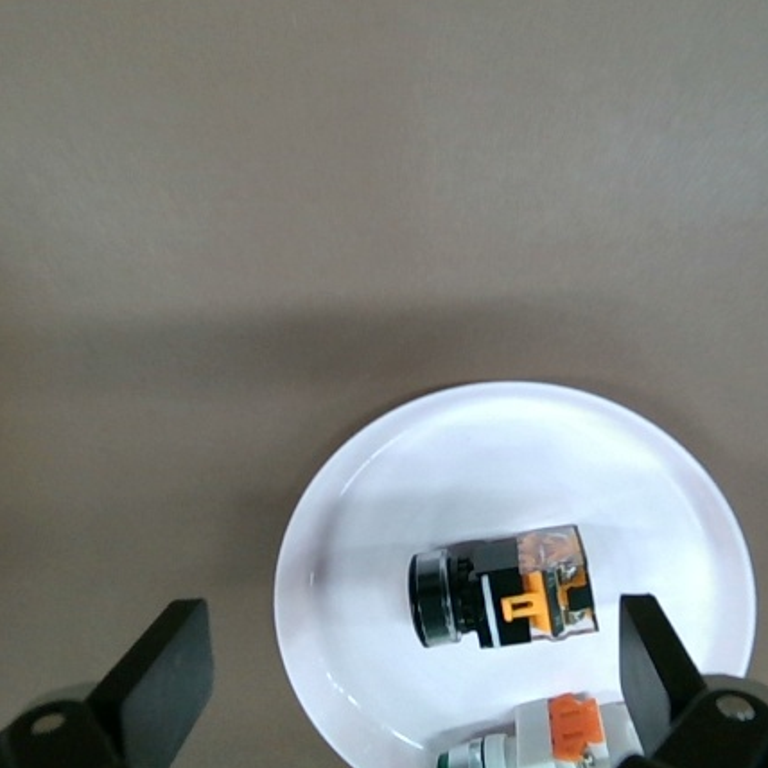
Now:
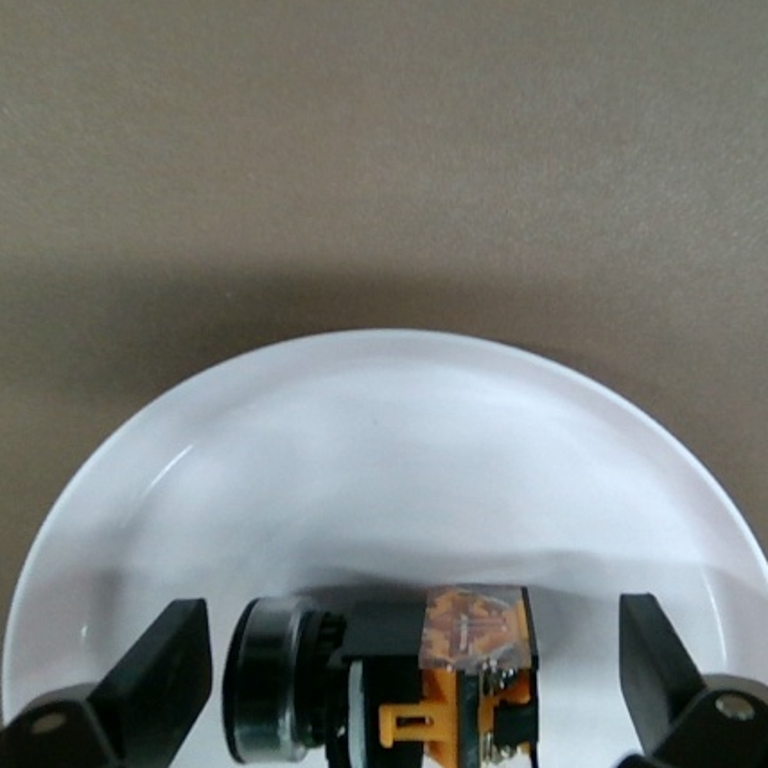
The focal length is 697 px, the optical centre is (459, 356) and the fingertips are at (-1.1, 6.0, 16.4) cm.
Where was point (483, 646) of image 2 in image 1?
[555, 558]
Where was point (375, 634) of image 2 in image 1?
[491, 559]
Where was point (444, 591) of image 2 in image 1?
[526, 534]
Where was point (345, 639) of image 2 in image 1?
[475, 565]
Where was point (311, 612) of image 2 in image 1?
[450, 558]
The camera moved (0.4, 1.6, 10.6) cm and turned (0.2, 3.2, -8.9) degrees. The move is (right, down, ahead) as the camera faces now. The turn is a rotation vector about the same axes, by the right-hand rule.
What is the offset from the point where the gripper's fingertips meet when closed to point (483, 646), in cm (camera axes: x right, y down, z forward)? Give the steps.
Same point in image 1: (555, 558)
Lens distortion: small
Corrected for the turn = (555, 558) rotated by (-0.2, -3.2, 8.9) degrees = (483, 569)
Disparity in y = 569 - 646 = -77 px
Pixels from centre = 569 - 356 = 213 px
Depth = (focal length × move down - pixels from centre × move ahead) / disparity = (697 × 1.6 - 213 × 10.6) / (-77) = (1115.2 - 2257.8) / (-77) = -1142.6 / (-77) = 14.8 cm
Right of the camera = (x - centre x) × depth / focal length = (483 - 459) × 14.8 / 697 = 0.5 cm
Down from the camera = (y - centre y) × depth / focal length = (646 - 356) × 14.8 / 697 = 6.2 cm
Offset = (right, down, depth) - fingertips = (0.5, 6.2, 14.8) - (-1.1, 6.0, 16.4) = (1.6, 0.2, -1.6) cm
If I closed now, would that point be between the fingertips? yes
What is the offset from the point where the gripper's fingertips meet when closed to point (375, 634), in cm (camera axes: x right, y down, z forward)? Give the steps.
Same point in image 1: (491, 559)
Lens distortion: small
Corrected for the turn = (491, 559) rotated by (-0.2, -3.2, 8.9) degrees = (420, 561)
Disparity in y = 561 - 634 = -73 px
Pixels from centre = 561 - 356 = 205 px
Depth = (focal length × move down - pixels from centre × move ahead) / disparity = (697 × 1.6 - 205 × 10.6) / (-73) = (1115.2 - 2173) / (-73) = -1057.8 / (-73) = 14.5 cm
Right of the camera = (x - centre x) × depth / focal length = (375 - 459) × 14.5 / 697 = -1.7 cm
Down from the camera = (y - centre y) × depth / focal length = (634 - 356) × 14.5 / 697 = 5.8 cm
Offset = (right, down, depth) - fingertips = (-1.7, 5.8, 14.5) - (-1.1, 6.0, 16.4) = (-0.6, -0.2, -1.9) cm
If I closed now, would that point be between the fingertips? yes
